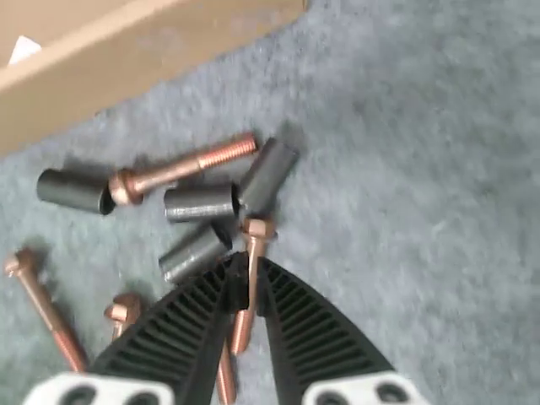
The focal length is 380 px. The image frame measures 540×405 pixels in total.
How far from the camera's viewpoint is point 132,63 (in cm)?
15.0

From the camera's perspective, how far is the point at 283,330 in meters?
0.10

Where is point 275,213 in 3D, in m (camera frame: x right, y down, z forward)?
(-0.001, 0.006, 0.197)

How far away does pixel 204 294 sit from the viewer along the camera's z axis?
0.11 m

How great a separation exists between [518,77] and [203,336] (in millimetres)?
183

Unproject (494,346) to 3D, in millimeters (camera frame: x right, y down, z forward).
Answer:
(112, 74, 197)

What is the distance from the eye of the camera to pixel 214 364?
99 mm

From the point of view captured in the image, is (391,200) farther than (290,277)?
Yes

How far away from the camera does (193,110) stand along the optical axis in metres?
0.20

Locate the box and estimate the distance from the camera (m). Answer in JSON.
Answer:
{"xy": [126, 59], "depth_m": 0.144}

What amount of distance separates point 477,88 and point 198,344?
0.561 ft

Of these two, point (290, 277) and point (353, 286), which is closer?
point (290, 277)

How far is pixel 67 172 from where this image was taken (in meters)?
0.19

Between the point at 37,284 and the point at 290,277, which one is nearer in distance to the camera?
the point at 290,277

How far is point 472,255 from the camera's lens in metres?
0.19

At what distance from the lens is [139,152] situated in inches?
7.85

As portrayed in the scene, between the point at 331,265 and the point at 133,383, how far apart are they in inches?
5.32

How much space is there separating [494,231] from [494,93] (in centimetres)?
6.7
